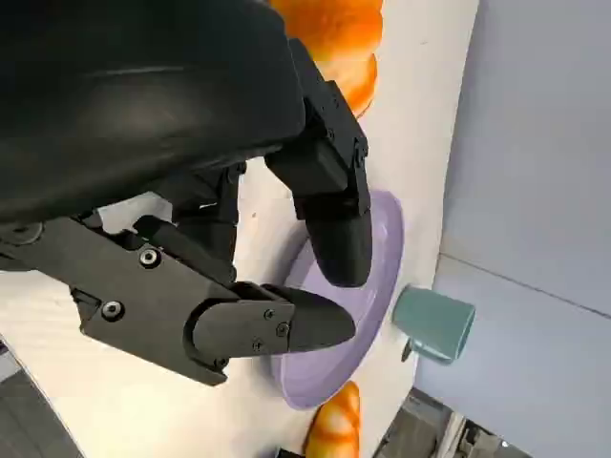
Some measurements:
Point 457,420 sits 1.530 metres from the camera.
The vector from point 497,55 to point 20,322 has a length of 0.541 metres.
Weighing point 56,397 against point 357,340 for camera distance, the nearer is point 56,397.
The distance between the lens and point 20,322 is 0.145 metres.
